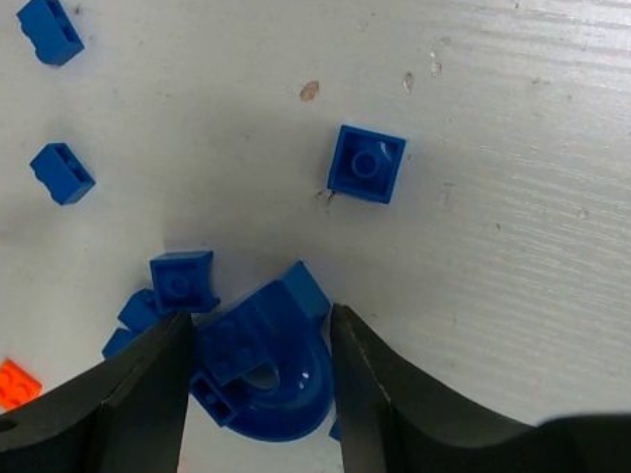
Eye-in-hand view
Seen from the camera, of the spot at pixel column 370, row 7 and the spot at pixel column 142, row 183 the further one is the spot at pixel column 142, row 183.
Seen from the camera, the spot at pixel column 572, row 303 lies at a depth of 13.9 cm.
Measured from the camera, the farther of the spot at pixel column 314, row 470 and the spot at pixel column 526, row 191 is the spot at pixel column 314, row 470.
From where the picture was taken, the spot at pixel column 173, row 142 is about 15.3 cm away.
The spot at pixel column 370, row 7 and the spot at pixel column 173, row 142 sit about 6.3 cm from each other.
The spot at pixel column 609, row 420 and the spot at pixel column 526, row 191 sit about 10.9 cm from each other.
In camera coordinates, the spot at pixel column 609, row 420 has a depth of 3.5 cm.
